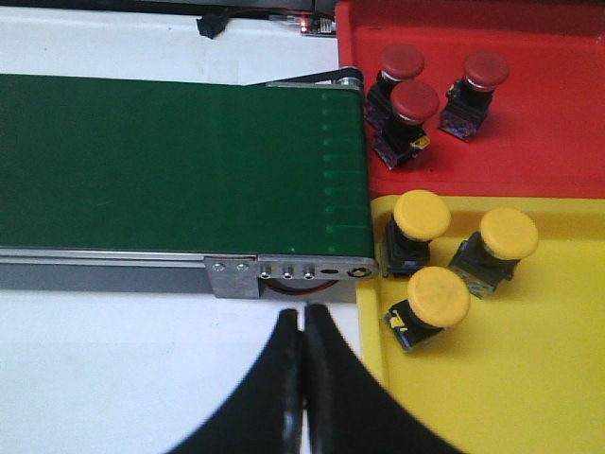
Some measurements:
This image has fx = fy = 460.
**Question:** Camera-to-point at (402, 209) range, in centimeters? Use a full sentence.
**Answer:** The estimated depth of the point at (402, 209) from the camera is 31.2 cm.

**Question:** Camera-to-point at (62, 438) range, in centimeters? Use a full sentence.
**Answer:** The estimated depth of the point at (62, 438) from the camera is 30.3 cm.

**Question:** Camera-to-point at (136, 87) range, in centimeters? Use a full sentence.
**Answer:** The estimated depth of the point at (136, 87) from the camera is 36.4 cm.

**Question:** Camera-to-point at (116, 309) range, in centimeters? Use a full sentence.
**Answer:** The estimated depth of the point at (116, 309) from the camera is 34.8 cm.

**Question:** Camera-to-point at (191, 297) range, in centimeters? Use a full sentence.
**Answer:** The estimated depth of the point at (191, 297) from the camera is 35.6 cm.

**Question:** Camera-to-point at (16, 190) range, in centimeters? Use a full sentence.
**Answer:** The estimated depth of the point at (16, 190) from the camera is 31.2 cm.

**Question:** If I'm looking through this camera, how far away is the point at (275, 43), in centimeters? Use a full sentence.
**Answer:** The depth at the point at (275, 43) is 50.2 cm.

